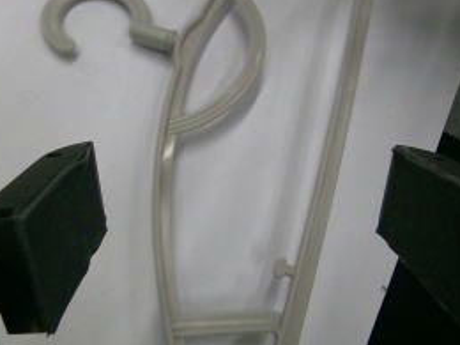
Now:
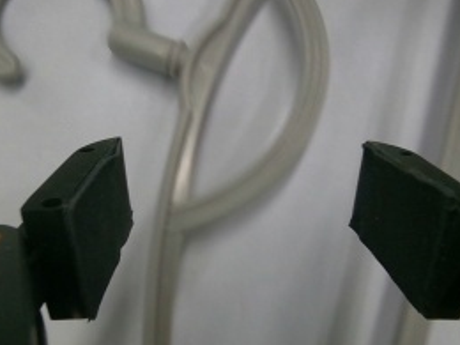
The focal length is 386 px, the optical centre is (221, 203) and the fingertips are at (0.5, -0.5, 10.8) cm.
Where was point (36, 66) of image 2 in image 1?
[85, 48]
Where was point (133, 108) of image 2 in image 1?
[144, 73]
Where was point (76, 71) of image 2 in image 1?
[109, 51]
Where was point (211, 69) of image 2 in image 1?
[193, 48]
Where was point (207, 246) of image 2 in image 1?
[199, 148]
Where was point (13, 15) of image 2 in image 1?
[70, 19]
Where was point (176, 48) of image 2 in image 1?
[170, 34]
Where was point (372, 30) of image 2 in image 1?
[299, 28]
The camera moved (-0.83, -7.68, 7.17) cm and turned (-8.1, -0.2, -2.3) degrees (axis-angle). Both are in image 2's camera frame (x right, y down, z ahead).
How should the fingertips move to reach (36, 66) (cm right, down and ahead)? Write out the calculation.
Match in image 1: (85, 48)
Lens distortion: small
Corrected for the turn = (85, 48) rotated by (8.1, 0.2, 2.3) degrees = (85, -25)
Shift in y = -25 - 66 = -91 px
Pixels from centre = -25 - 203 = -228 px
Depth = (focal length * move down - pixels from centre * move ahead) / shift = (386 * (-7.68) - (-228) * 7.17) / (-91) = (-2964.48 - (-1634.76)) / (-91) = -1329.72 / (-91) = 14.6 cm
Right of the camera ≈ -7.1 cm
Down from the camera ≈ -5.3 cm
Offset = (right, down, depth) - fingertips = (-7.1, -5.3, 14.6) - (0.5, -0.5, 10.8) = (-7.6, -4.8, 3.8) cm
Between the fingers? no
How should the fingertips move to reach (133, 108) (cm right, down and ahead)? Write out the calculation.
Match in image 1: (144, 73)
Lens distortion: small
Corrected for the turn = (144, 73) rotated by (8.1, 0.2, 2.3) degrees = (147, 6)
Shift in y = 6 - 108 = -102 px
Pixels from centre = 6 - 203 = -197 px
Depth = (focal length * move down - pixels from centre * move ahead) / shift = (386 * (-7.68) - (-197) * 7.17) / (-102) = (-2964.48 - (-1412.49)) / (-102) = -1551.99 / (-102) = 15.2 cm
Right of the camera = (x - centre x) * depth / focal length = (133 - 221) * 15.2 / 386 = -3.5 cm
Down from the camera = (y - centre y) * depth / focal length = (108 - 203) * 15.2 / 386 = -3.7 cm
Offset = (right, down, depth) - fingertips = (-3.5, -3.7, 15.2) - (0.5, -0.5, 10.8) = (-4.0, -3.2, 4.4) cm
Between the fingers? no
